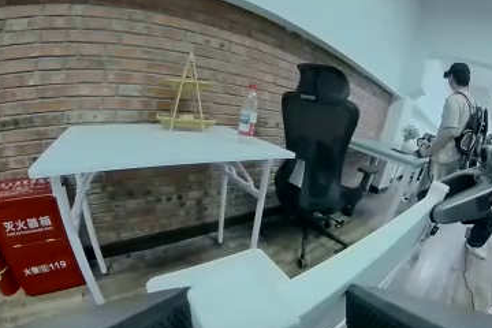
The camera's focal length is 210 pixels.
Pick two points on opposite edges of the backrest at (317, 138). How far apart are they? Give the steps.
True size ≈ 77.7 cm
Edge pixels: (311, 210), (324, 65)
Apparent size = √((324 − 311)² + (210 − 65)²) = 146 px
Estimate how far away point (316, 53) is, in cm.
139.1
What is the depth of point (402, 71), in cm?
217.9
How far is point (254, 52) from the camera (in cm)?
110.5
